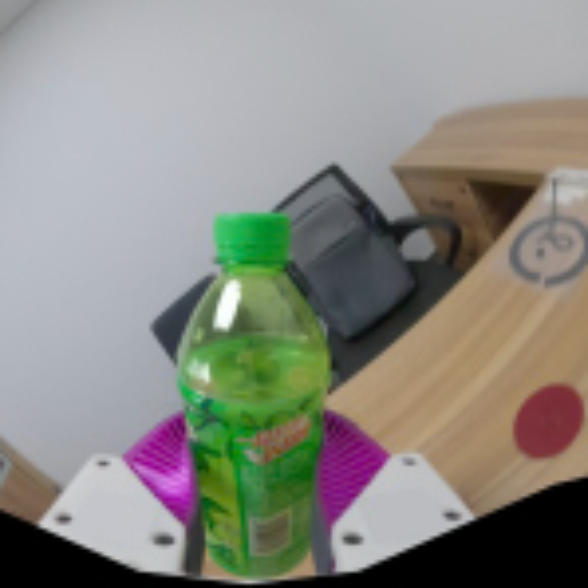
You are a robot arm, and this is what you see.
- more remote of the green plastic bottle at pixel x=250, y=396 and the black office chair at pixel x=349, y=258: The black office chair.
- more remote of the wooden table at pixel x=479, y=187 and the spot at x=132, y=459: The wooden table at pixel x=479, y=187.
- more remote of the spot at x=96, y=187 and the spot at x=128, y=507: The spot at x=96, y=187.
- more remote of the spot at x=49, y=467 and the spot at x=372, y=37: The spot at x=49, y=467.
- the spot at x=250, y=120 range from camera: 1410 mm.
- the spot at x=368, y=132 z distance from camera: 1542 mm.
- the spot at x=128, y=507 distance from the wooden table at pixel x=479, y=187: 1051 mm.
